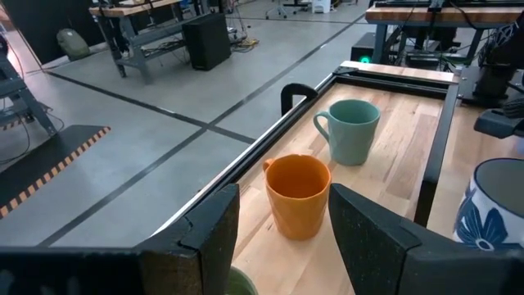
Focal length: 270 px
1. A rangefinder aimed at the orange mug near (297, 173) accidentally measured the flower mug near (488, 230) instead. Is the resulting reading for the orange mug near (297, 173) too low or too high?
too low
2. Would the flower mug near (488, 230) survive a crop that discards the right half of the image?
no
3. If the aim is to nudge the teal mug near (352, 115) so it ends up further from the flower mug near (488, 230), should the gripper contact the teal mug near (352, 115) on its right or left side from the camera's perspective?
right
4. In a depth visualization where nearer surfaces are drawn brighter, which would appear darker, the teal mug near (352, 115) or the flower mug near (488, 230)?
the teal mug
